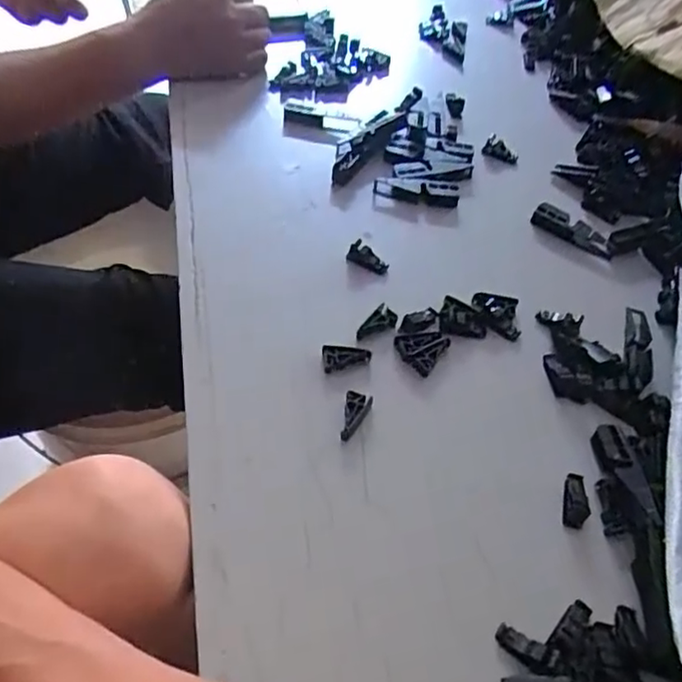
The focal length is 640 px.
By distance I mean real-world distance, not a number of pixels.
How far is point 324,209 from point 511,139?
18.9 centimetres

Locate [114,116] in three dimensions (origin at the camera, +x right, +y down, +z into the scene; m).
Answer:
(-0.256, -0.253, 0.720)

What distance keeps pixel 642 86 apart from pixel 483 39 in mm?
183

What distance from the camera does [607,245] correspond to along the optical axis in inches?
18.72

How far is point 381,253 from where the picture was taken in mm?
452

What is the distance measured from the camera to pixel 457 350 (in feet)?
1.34

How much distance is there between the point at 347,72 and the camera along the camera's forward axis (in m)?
0.60

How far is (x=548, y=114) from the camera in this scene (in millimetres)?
586

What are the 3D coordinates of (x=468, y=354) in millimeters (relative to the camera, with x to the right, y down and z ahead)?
(81, 9, 407)

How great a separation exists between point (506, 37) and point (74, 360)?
53.6cm

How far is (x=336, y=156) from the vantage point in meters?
0.52

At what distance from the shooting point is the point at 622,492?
347 mm

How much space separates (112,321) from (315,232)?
0.21 metres

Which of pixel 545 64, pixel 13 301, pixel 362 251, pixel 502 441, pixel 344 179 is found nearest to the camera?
pixel 502 441

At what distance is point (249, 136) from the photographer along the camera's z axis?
54.0 cm

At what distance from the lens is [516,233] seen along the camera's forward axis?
49.0cm

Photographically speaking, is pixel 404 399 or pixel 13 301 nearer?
pixel 404 399

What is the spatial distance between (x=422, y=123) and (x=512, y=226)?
0.385 feet

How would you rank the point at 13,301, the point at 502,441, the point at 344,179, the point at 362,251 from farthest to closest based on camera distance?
1. the point at 13,301
2. the point at 344,179
3. the point at 362,251
4. the point at 502,441

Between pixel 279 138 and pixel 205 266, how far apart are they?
0.15m

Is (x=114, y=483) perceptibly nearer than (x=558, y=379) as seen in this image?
Yes

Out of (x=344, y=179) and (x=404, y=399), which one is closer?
(x=404, y=399)

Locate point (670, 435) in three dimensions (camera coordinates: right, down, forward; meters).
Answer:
(0.186, 0.053, 0.360)
